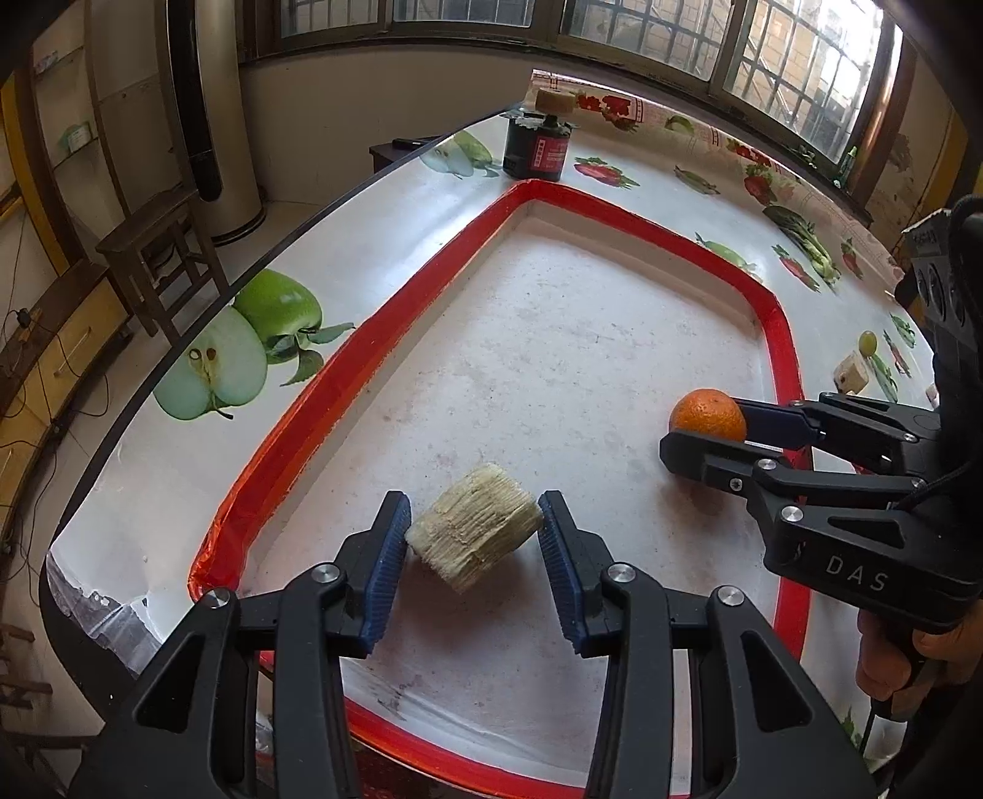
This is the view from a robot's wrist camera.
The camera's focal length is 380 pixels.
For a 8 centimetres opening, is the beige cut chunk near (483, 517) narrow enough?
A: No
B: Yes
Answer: B
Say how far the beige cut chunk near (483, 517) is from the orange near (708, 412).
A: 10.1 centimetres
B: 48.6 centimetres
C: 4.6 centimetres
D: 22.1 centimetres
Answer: A
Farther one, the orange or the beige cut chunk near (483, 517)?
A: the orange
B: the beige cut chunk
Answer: A
